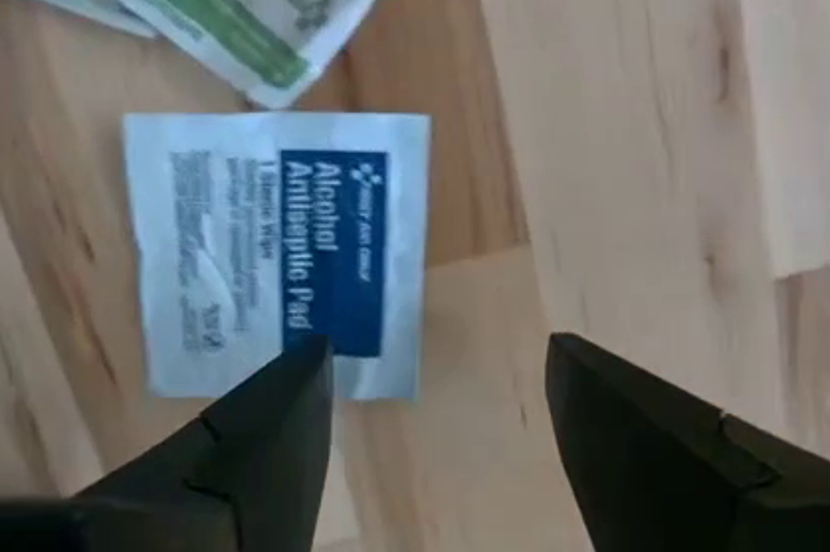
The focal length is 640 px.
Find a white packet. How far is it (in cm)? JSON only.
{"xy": [278, 196], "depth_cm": 10.9}
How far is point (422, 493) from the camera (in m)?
0.13
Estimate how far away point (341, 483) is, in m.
0.12
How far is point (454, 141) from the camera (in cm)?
11.2
